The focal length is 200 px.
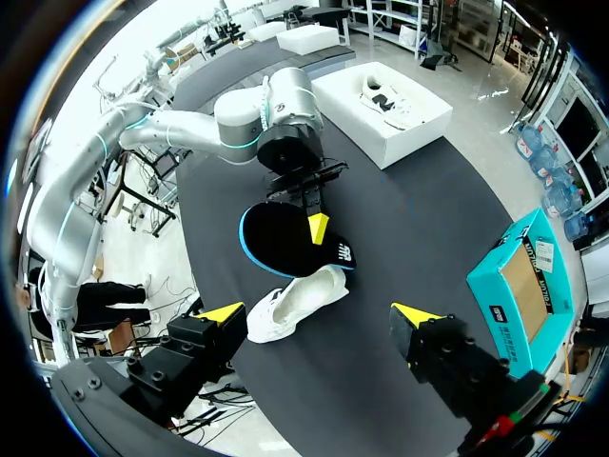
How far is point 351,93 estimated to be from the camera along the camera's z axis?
0.647 metres

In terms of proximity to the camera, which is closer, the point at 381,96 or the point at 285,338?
the point at 285,338

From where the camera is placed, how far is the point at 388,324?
1.409 ft

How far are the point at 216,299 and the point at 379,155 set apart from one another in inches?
24.72

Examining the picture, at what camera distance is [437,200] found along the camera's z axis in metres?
0.495

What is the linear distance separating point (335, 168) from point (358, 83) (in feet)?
2.021

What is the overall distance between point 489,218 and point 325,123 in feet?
2.108

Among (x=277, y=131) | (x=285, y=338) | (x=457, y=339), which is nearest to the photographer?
(x=457, y=339)

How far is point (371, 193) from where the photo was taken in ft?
1.753

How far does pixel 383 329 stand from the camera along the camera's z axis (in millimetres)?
427

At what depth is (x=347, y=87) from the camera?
610mm

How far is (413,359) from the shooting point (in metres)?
0.078

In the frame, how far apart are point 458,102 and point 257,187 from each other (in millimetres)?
2502

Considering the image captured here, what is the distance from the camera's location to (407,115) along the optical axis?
53.6 centimetres

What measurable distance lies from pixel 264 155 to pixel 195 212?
0.544m

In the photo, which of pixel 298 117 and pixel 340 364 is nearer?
pixel 298 117

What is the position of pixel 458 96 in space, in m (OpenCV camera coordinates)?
(1.726, -1.704, 1.565)

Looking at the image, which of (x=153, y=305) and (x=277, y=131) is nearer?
(x=277, y=131)

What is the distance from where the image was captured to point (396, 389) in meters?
0.368

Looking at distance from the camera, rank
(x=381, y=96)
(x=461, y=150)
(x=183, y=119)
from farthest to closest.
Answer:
(x=461, y=150) → (x=381, y=96) → (x=183, y=119)

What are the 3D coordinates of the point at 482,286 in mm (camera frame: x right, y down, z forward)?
(396, 125, 349)

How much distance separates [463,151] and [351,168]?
5.062 ft

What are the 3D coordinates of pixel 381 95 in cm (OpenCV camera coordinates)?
(21.8, -48.5, 55.2)
